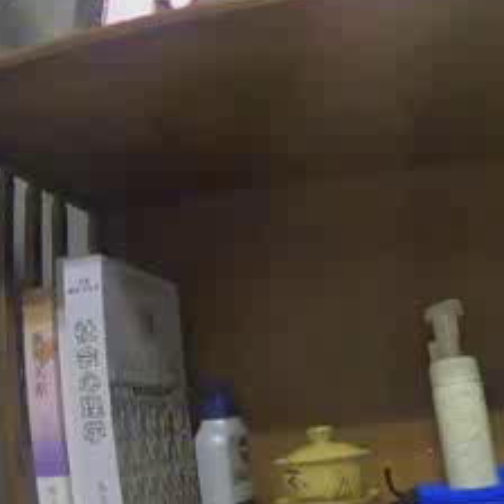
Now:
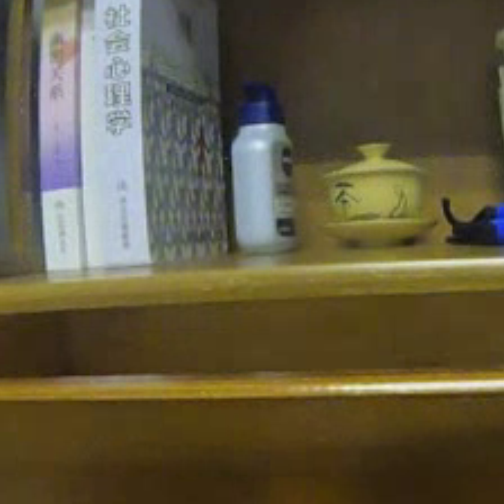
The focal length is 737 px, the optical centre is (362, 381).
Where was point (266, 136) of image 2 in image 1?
[224, 430]
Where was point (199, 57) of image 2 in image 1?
[162, 347]
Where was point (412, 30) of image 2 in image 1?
[352, 297]
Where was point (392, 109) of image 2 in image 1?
[338, 373]
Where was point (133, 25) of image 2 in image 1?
[99, 341]
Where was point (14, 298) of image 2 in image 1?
out of view
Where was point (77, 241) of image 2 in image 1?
out of view
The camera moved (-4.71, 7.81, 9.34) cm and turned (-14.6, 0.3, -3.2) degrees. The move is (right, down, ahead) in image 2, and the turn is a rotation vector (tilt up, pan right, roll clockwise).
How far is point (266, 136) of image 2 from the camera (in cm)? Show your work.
Same point in image 1: (224, 430)
Lens distortion: too large to triangulate
Depth ~ 47.9 cm
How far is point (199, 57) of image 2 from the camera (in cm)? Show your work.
Same point in image 1: (162, 347)
Lens distortion: too large to triangulate
Depth ~ 49.7 cm
